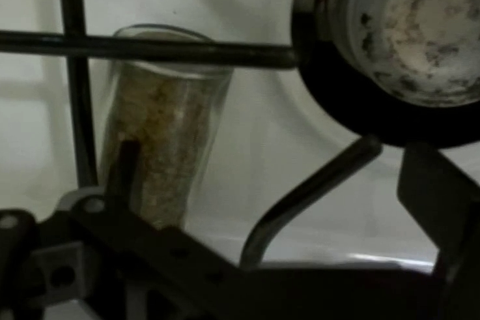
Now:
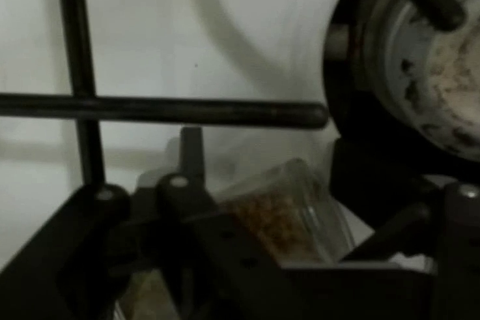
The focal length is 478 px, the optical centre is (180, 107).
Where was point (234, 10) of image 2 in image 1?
out of view
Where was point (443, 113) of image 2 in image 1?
[393, 62]
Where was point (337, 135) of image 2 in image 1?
[299, 78]
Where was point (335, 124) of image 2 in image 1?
[299, 69]
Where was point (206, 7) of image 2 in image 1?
out of view
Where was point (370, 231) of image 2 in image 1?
[323, 166]
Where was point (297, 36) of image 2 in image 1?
out of view
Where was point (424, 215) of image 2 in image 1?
on the gripper
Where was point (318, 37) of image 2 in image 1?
out of view
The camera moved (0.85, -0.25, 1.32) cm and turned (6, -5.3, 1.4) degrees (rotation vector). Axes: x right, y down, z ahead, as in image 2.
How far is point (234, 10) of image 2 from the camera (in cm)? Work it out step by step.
In image 1: out of view, so can't triangulate
Estimated depth ~ 16.0 cm
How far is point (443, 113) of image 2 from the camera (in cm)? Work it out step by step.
In image 1: (393, 62)
Lens distortion: small
With the camera's turn undone = (393, 62) rotated by (-6, 5.3, -1.4) degrees = (447, 105)
Parallax in y = 105 - 113 = -8 px, too small to triangulate
Estimated depth ~ 13.6 cm
